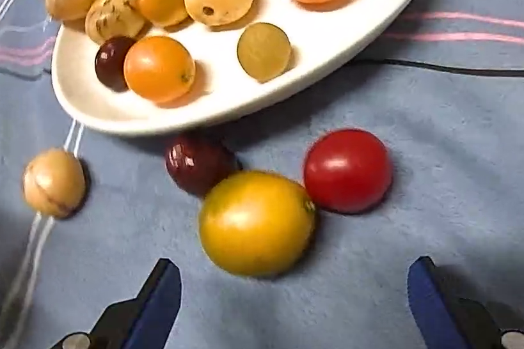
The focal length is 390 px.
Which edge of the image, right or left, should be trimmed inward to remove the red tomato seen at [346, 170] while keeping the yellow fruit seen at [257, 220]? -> right
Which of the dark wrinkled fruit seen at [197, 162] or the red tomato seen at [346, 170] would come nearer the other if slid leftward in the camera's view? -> the red tomato
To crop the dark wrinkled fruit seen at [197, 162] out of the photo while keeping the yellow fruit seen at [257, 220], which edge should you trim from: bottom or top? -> top
